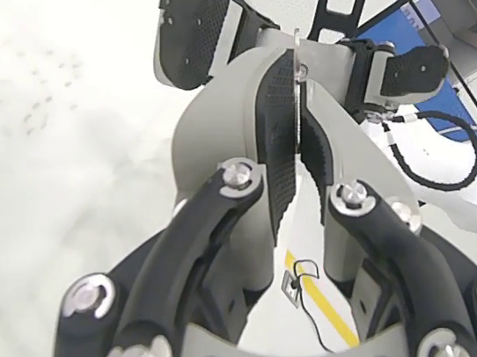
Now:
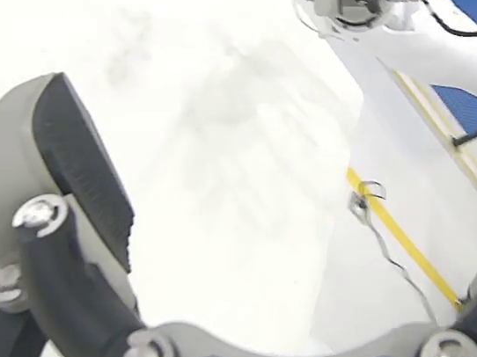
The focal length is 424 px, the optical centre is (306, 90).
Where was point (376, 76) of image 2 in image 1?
hidden
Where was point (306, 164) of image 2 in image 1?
hidden
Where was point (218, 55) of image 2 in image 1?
[157, 110]
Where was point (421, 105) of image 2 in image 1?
hidden
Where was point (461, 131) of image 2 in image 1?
hidden
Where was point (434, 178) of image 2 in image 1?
hidden
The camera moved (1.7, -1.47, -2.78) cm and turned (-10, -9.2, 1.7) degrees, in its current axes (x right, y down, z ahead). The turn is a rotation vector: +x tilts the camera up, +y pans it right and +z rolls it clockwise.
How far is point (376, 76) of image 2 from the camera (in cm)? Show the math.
In image 1: hidden, so can't triangulate
Depth by eye ≈ 308.5 cm
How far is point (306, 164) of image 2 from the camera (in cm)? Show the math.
In image 1: hidden, so can't triangulate
Depth by eye ≈ 55.3 cm
